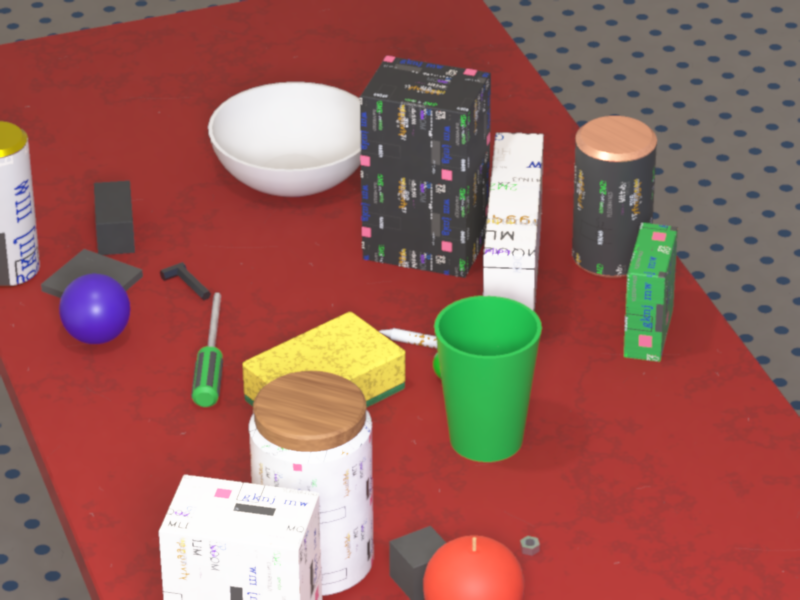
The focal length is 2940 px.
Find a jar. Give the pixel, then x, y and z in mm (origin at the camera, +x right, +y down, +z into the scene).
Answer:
[323, 459], at (-53, 111, 2040)

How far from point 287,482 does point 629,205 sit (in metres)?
0.479

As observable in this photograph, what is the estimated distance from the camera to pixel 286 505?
1.963m

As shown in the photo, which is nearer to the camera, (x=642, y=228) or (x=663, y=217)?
(x=642, y=228)

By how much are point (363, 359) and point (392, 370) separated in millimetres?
26

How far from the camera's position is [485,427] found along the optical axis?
2.218m

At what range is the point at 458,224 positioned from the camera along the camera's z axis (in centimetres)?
241.2

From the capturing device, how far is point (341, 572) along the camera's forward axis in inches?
82.83

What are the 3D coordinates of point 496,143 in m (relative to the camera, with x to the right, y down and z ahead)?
(0.080, -0.130, 2.449)

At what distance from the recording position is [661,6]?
13.970ft

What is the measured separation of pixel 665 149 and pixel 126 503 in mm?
1863

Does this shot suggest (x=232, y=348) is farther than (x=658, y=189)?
No

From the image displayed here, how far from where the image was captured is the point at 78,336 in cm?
234.7

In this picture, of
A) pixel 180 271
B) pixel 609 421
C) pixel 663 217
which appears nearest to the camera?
pixel 609 421

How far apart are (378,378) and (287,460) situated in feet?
0.858

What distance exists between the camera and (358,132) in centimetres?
257.4

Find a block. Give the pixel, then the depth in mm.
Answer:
(413, 559), 2098 mm

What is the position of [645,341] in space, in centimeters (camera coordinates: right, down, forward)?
(19.5, 3.3, 233.6)

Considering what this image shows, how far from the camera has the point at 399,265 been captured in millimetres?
2455
